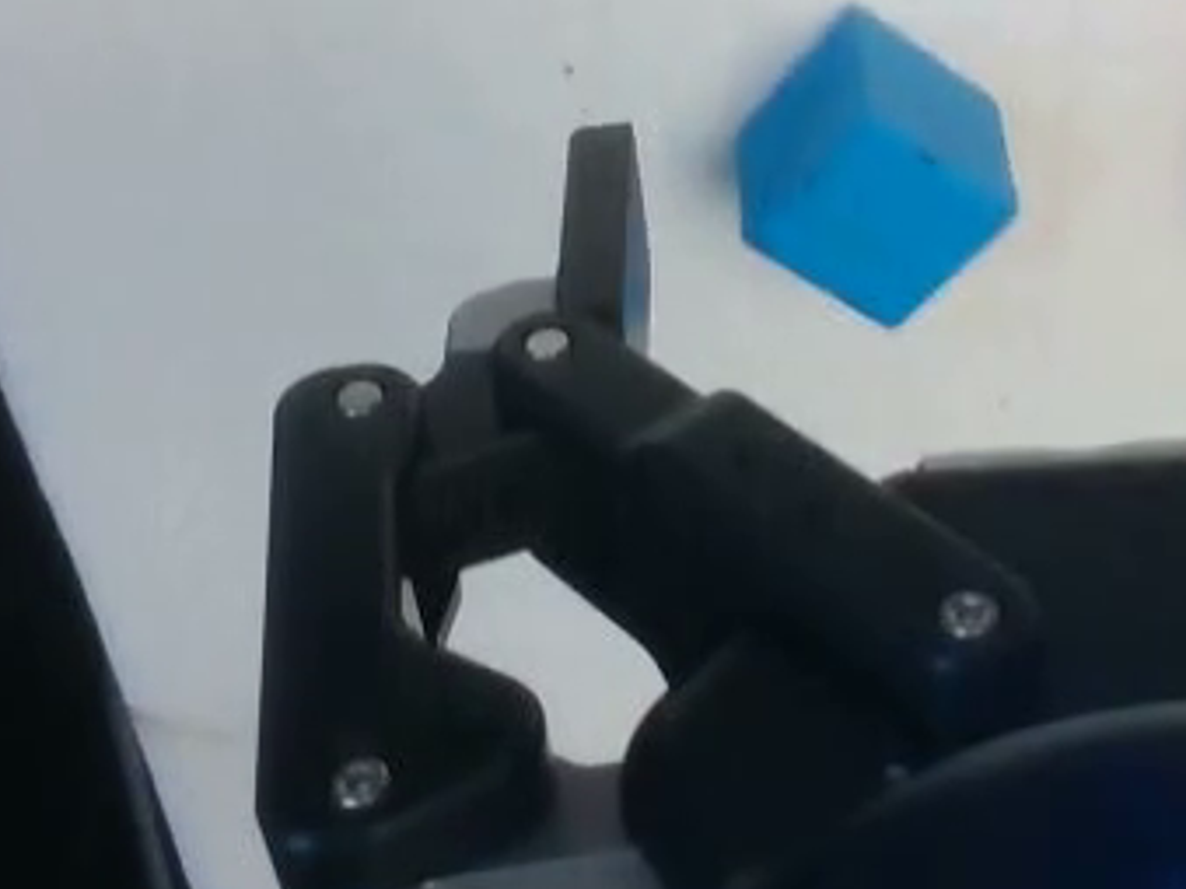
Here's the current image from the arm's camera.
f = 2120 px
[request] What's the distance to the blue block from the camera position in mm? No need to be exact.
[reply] 508 mm
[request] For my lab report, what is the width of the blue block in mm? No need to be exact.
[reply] 70 mm
